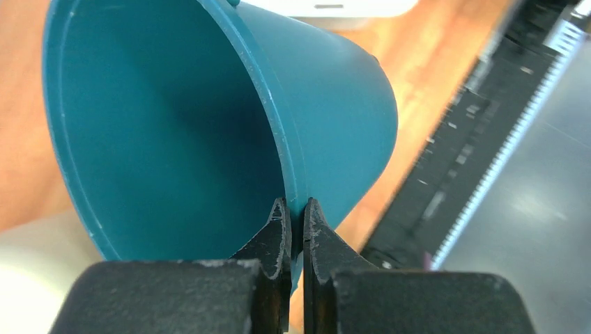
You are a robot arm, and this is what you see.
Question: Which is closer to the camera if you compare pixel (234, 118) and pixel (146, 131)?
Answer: pixel (146, 131)

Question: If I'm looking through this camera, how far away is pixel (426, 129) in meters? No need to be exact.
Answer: 0.50 m

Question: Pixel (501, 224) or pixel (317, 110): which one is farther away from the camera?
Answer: pixel (501, 224)

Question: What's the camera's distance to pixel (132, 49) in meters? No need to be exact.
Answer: 0.21 m

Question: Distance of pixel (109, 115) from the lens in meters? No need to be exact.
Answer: 0.22 m

